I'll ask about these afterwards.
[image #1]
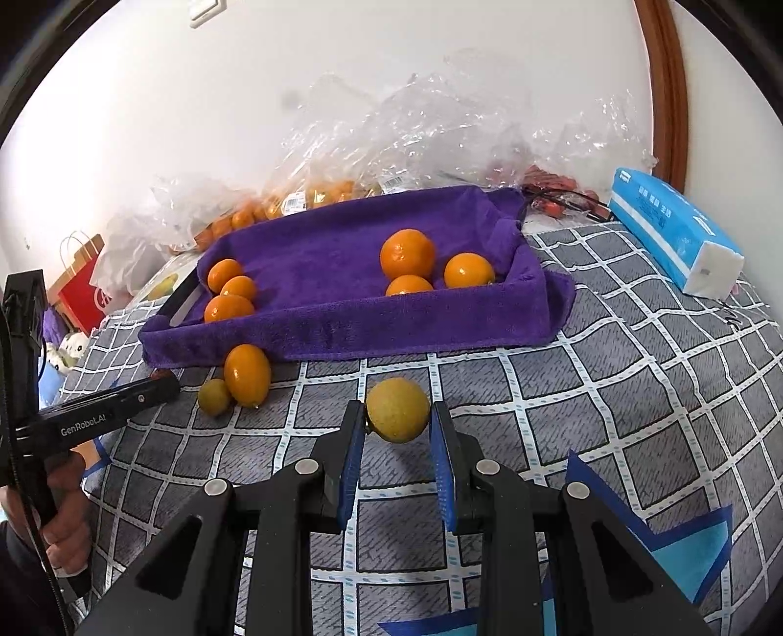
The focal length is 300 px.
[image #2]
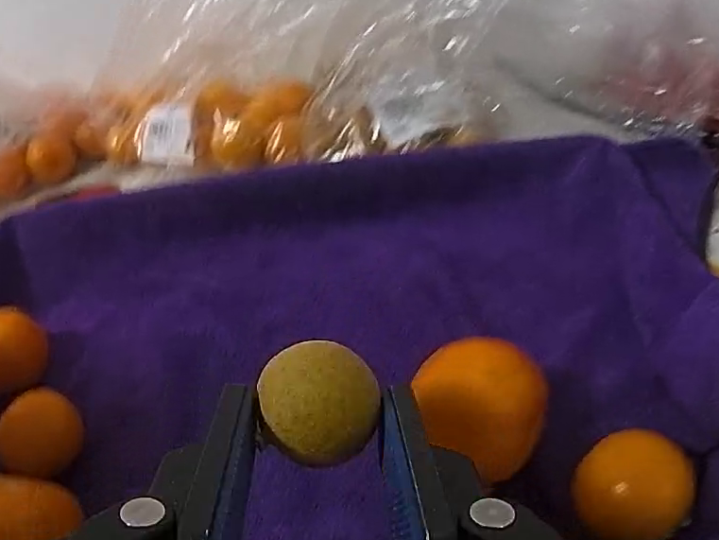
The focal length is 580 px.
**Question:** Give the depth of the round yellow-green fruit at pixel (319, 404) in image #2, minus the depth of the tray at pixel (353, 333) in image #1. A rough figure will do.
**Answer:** -69 millimetres.

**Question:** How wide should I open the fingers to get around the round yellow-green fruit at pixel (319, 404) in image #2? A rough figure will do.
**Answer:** 26 millimetres.

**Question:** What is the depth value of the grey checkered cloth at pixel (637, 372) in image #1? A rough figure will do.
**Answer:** 127 millimetres.

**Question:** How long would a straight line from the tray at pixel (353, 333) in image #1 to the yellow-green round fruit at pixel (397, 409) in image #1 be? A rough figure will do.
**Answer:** 79 millimetres.

